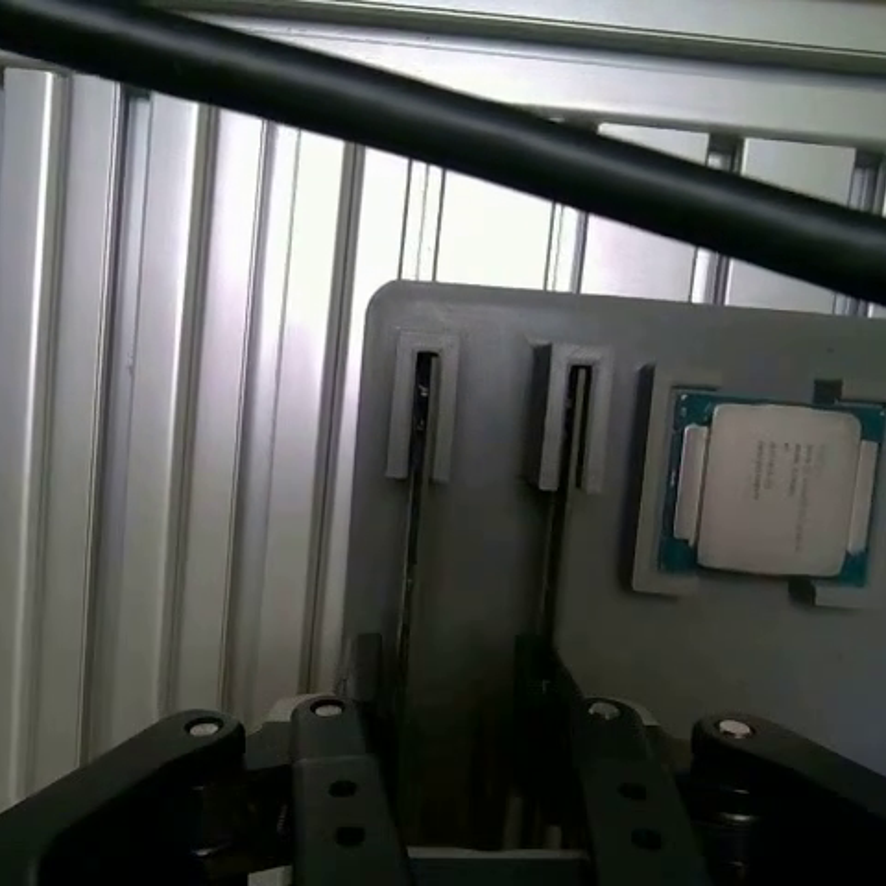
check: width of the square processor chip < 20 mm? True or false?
false

